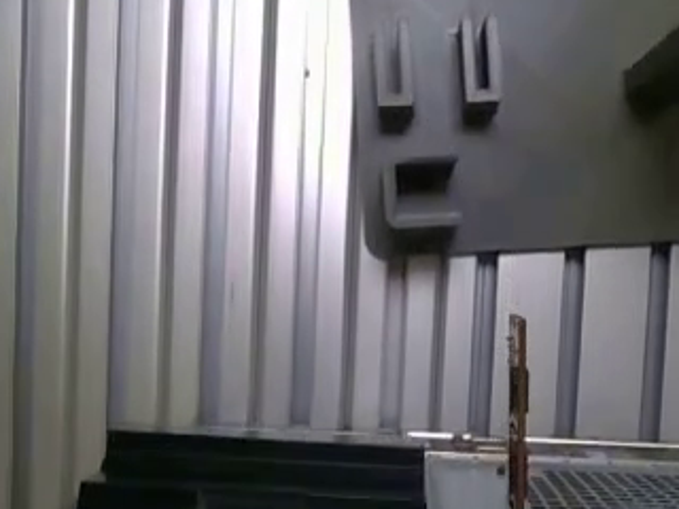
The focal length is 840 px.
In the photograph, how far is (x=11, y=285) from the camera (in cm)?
37.6

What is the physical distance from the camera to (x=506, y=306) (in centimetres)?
36.5

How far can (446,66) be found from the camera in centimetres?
36.6

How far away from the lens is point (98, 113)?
0.378 metres

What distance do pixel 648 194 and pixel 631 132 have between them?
0.091ft

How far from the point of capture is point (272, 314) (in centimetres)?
37.0

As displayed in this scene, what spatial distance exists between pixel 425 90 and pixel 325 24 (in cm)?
5.2

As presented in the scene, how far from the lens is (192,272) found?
372mm

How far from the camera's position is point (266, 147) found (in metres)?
0.374

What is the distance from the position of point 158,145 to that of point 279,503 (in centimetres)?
20.3

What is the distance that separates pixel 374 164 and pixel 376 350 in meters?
0.080

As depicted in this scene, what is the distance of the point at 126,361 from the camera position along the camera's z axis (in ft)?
1.220

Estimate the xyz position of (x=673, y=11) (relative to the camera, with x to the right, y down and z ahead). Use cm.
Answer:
(14.6, -10.6, 36.2)

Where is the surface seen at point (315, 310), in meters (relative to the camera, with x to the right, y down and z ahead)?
(-0.010, 0.025, 0.370)

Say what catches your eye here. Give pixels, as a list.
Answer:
- ram [514,440]
